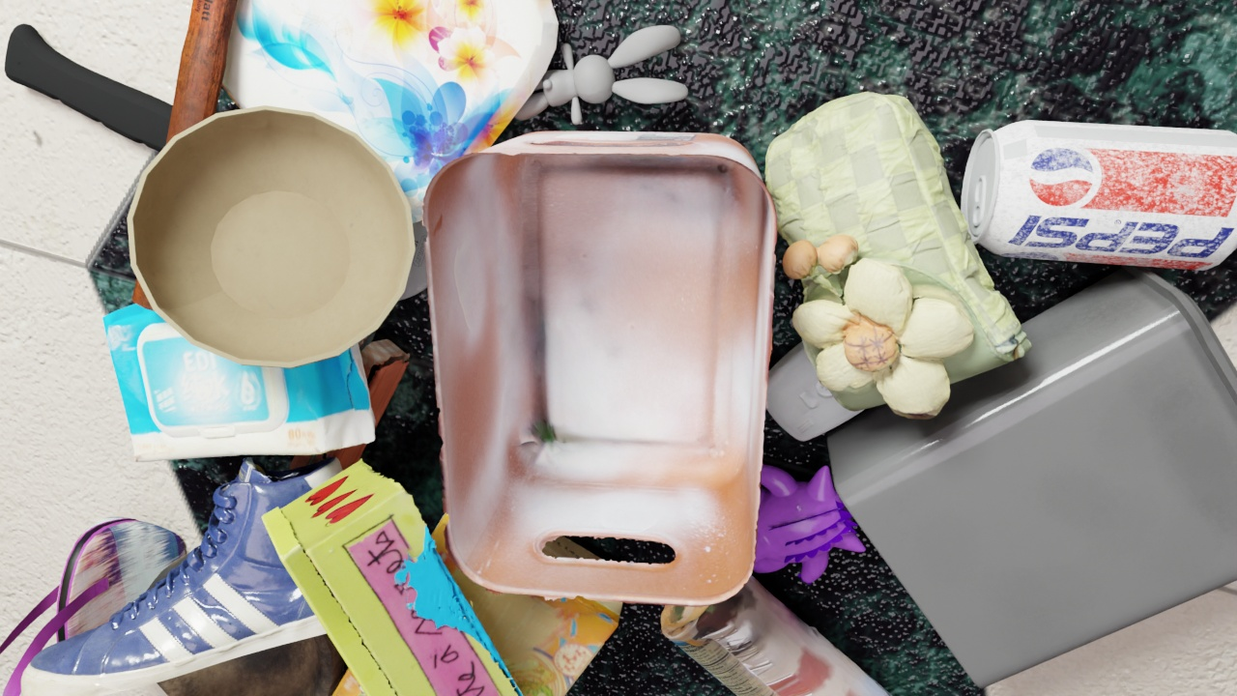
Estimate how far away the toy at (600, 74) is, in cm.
54.7
